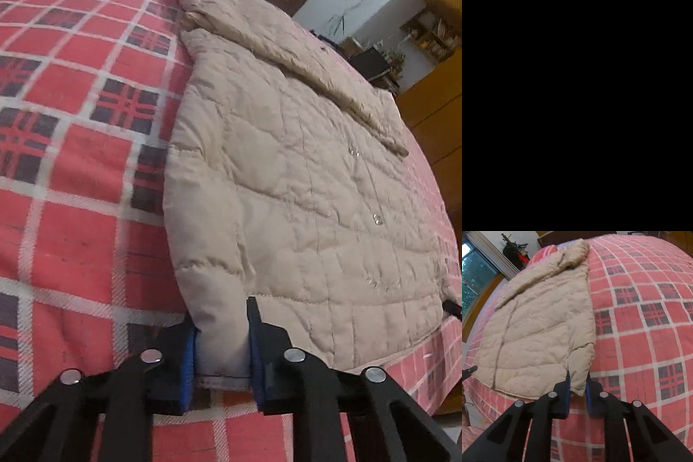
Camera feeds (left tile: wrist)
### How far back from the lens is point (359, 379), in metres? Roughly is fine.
approximately 0.07 metres

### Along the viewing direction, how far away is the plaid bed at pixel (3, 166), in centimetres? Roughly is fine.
approximately 9 centimetres

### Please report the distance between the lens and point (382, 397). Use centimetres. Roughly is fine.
approximately 5 centimetres

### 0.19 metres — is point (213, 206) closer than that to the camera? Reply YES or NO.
YES

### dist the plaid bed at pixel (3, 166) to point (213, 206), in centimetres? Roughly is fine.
approximately 11 centimetres

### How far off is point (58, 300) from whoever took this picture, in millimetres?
approximately 92 millimetres

